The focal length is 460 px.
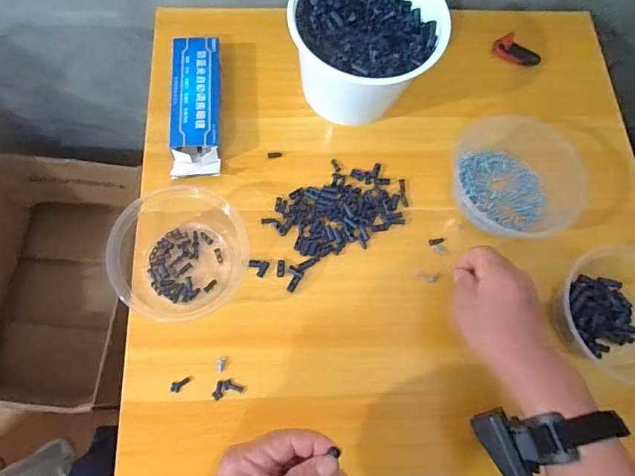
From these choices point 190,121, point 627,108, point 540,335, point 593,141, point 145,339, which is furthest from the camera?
point 627,108

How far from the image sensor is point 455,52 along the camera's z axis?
0.620m

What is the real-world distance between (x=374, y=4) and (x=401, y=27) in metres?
0.041

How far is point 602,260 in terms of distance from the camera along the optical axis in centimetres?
52.7

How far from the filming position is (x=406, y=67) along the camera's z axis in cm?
48.0

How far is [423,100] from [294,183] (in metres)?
0.200

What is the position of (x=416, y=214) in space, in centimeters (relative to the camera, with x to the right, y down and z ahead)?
(11.0, -2.7, 53.7)

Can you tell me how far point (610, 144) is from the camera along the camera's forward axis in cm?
58.8

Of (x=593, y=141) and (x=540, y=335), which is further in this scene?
(x=593, y=141)

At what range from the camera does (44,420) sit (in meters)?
0.974

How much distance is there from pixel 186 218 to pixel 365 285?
214 mm

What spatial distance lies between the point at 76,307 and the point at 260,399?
739 millimetres

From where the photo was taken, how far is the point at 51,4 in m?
0.579

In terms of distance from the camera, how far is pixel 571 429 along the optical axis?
1.221 ft

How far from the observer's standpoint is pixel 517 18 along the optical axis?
0.638 m

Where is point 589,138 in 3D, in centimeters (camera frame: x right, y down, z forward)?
(32.9, -12.2, 59.6)

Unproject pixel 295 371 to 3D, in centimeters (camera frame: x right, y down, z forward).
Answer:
(-2.5, 13.7, 47.0)

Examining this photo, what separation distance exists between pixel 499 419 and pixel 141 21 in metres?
0.654

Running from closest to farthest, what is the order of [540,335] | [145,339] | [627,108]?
[540,335] → [145,339] → [627,108]

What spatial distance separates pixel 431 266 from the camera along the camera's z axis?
518 mm

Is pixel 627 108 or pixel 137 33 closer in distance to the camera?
pixel 137 33

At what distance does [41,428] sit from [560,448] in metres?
1.028
